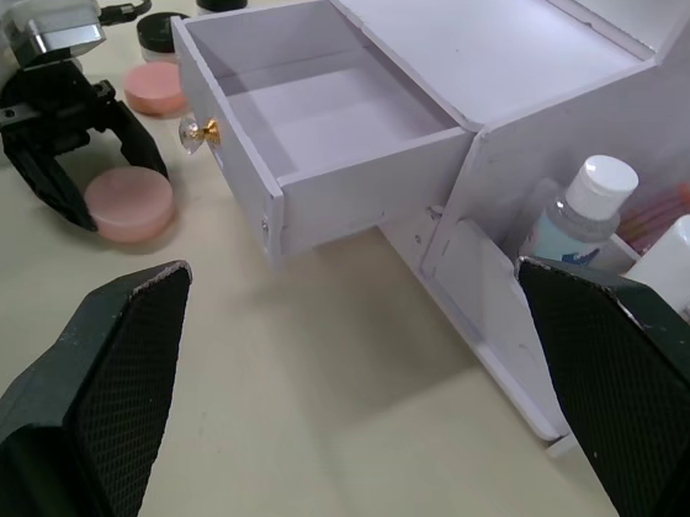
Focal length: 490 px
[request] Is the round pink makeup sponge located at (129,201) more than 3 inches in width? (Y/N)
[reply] N.
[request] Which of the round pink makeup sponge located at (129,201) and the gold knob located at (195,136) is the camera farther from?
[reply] The round pink makeup sponge.
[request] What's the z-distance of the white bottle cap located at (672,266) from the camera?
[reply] 6.9 inches.
